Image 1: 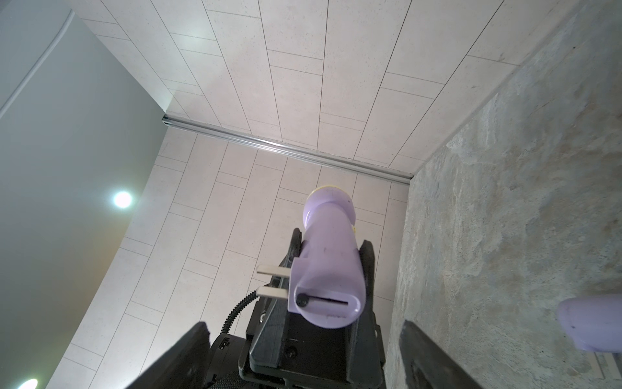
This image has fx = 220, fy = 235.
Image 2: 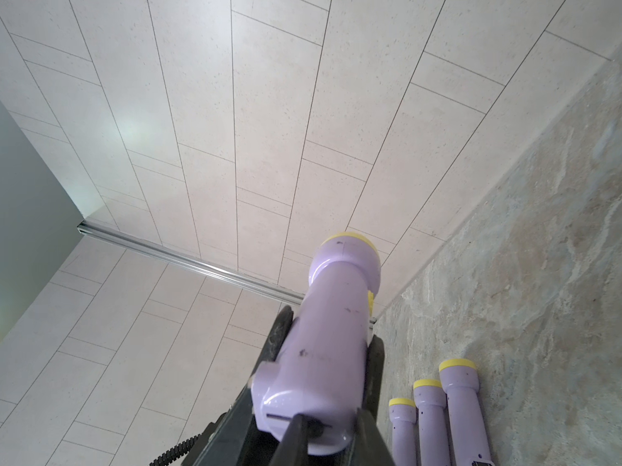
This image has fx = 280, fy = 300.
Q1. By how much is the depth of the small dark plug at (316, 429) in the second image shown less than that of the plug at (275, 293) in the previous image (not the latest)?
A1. 2.6 cm.

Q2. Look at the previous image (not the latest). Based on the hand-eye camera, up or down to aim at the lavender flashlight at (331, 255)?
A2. Up.

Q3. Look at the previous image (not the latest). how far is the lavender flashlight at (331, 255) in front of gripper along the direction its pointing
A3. 3.2 cm.

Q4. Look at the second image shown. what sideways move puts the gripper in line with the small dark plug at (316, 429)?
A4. 0.5 cm to the left.

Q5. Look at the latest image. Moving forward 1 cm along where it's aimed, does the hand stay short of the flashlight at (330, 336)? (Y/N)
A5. Y.

